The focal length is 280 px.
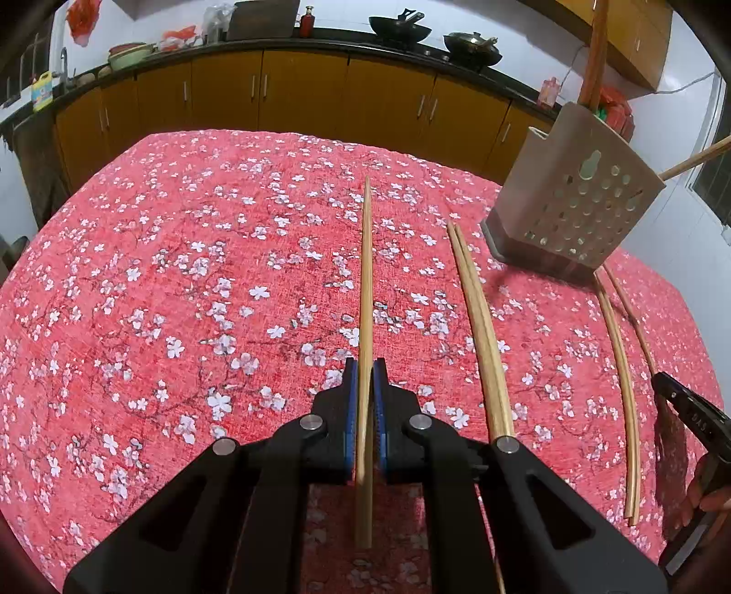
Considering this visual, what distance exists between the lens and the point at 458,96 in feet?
3.195

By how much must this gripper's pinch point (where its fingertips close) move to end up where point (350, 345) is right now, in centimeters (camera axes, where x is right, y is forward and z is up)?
(-0.7, 0.8, 1.1)

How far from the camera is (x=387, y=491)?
98 mm

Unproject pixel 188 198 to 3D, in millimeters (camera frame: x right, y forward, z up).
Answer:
(-146, 190, 82)

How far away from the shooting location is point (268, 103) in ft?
3.298

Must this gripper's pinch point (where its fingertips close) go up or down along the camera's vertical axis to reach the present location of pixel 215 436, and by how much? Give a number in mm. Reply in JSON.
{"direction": "down", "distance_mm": 24}

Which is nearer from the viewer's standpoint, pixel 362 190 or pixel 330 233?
pixel 330 233

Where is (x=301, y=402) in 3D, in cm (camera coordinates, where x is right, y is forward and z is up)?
(-2.8, 11.6, -4.7)

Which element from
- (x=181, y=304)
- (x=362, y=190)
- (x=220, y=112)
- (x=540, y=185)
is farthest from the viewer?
(x=220, y=112)

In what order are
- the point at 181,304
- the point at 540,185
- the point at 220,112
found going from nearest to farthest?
the point at 181,304
the point at 540,185
the point at 220,112

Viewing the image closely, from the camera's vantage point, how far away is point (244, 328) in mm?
132

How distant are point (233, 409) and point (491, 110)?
56.45 inches

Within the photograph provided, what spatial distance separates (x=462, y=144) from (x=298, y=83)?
81.2 centimetres

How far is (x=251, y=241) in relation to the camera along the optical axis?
6.75 inches

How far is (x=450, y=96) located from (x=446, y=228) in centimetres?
116.6

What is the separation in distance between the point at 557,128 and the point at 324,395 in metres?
0.208

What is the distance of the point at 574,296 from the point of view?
0.211 meters

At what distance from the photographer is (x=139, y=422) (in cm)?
8.8

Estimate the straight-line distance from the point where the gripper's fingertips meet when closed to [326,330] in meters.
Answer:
0.029

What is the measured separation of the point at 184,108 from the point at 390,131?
1.048 meters

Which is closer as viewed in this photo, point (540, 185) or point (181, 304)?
point (181, 304)

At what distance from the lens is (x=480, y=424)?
0.124 metres

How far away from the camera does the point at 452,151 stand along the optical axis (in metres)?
1.197

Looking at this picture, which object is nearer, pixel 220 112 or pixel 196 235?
pixel 196 235

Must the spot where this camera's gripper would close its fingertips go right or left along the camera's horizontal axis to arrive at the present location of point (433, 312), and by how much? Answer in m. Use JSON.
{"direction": "right", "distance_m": 0.041}

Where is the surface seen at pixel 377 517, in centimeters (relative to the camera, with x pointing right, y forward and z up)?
(0.5, 8.9, -9.0)

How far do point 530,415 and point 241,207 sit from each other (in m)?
0.240
